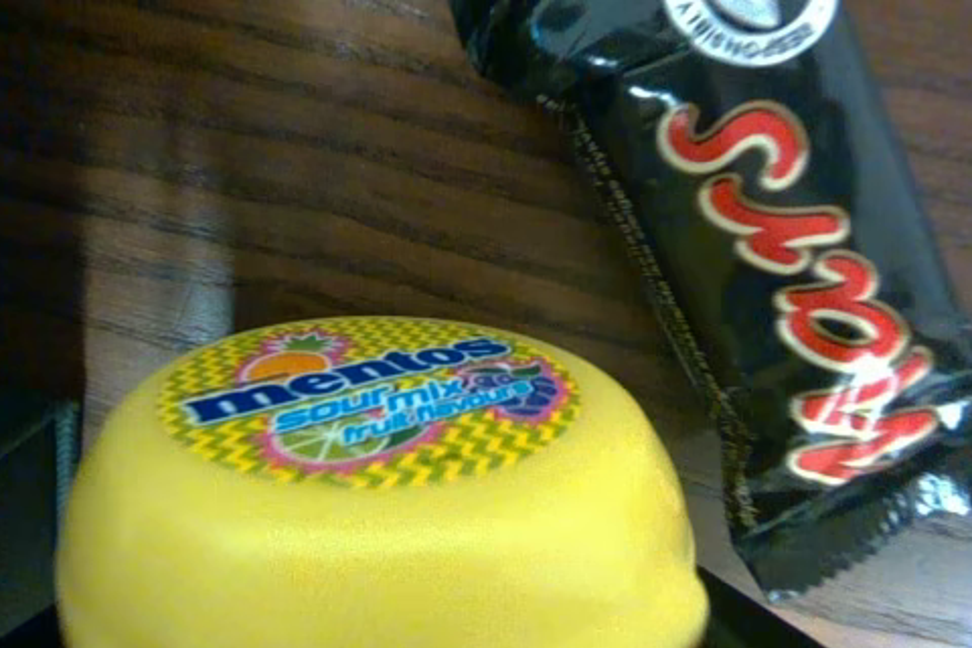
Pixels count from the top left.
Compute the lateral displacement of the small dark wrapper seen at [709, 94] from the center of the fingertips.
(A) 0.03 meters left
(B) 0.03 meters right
B
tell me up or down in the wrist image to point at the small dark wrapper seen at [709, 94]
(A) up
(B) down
A
